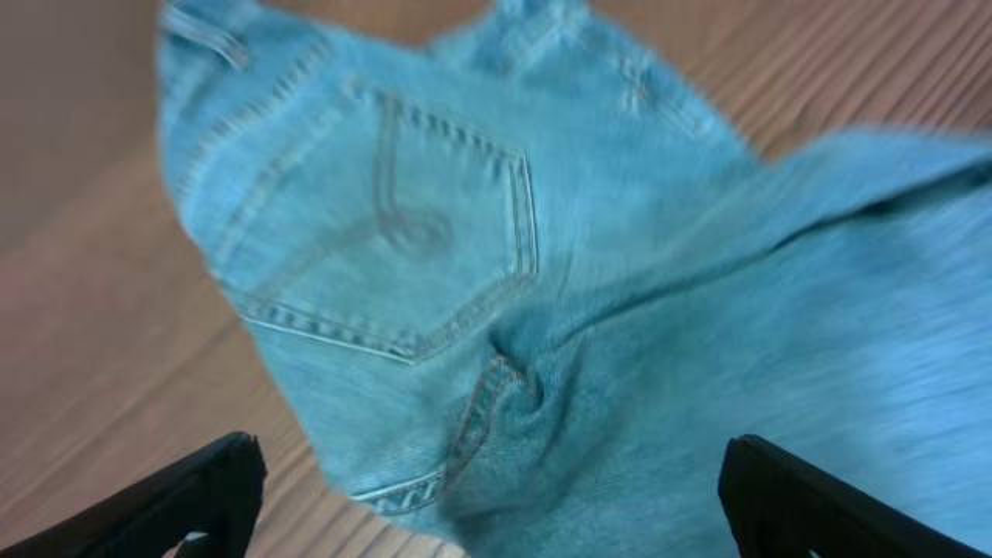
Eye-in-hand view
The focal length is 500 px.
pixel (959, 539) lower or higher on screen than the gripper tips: lower
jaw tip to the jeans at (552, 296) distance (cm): 14.0
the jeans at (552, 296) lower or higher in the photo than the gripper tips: higher
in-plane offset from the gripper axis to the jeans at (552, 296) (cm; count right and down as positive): 2.7, 3.3
